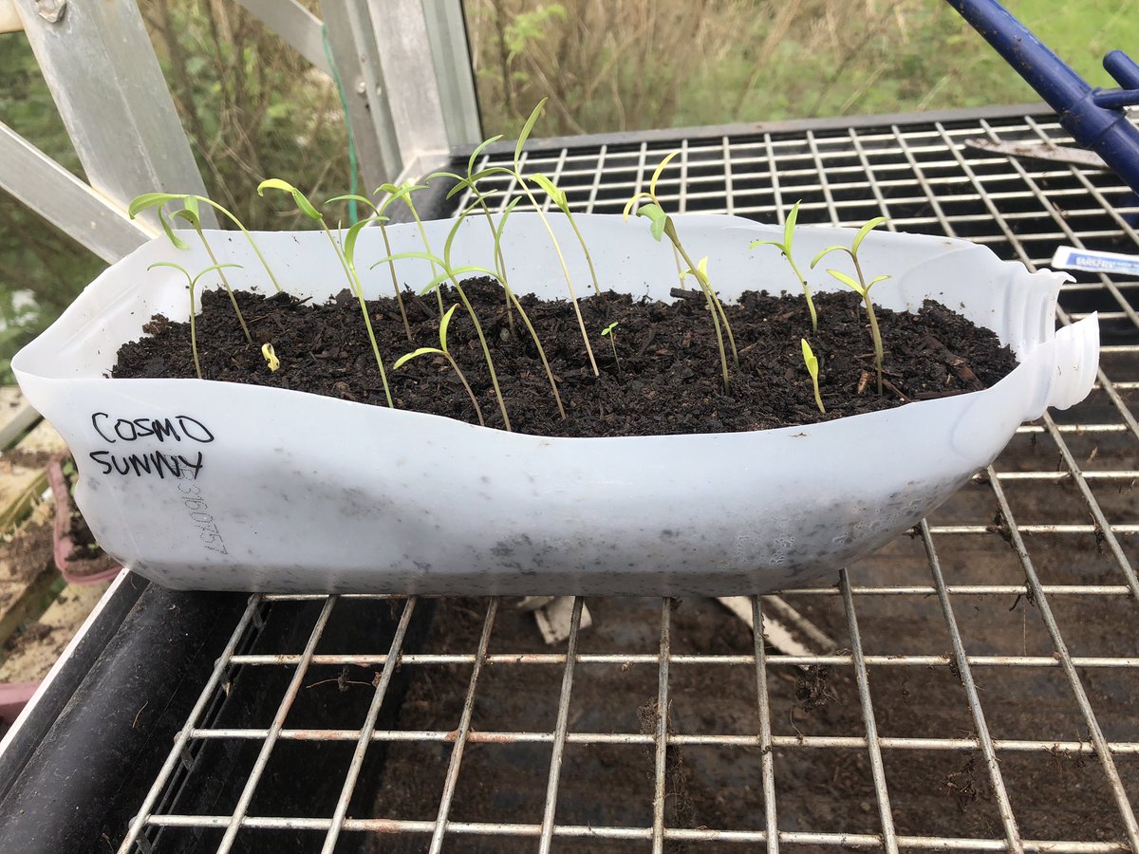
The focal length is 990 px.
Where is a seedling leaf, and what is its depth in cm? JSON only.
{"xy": [528, 131], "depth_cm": 24.4}
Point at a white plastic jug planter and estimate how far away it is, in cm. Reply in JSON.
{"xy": [514, 485], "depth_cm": 21.3}
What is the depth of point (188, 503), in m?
0.233
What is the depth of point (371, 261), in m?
0.305
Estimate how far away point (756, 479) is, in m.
0.209
